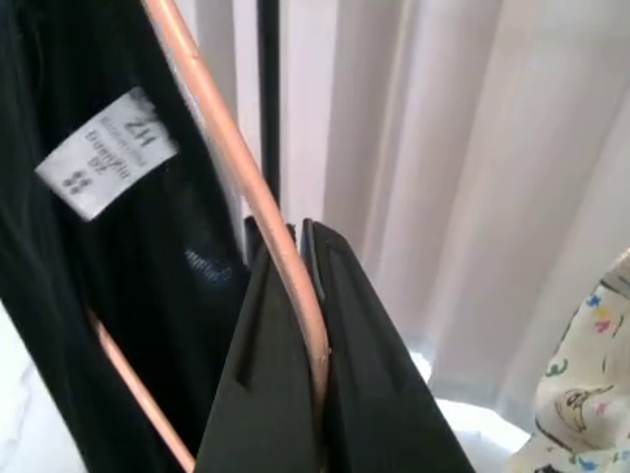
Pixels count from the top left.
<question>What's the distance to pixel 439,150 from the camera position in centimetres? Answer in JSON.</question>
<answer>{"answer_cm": 93.7}</answer>
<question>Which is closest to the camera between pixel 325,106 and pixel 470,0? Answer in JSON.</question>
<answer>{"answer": "pixel 470,0"}</answer>
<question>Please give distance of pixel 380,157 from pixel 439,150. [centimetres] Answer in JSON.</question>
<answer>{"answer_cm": 12.1}</answer>
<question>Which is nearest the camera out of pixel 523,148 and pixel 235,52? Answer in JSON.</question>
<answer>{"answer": "pixel 523,148"}</answer>
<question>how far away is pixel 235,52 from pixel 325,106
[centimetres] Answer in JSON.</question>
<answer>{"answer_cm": 22.2}</answer>
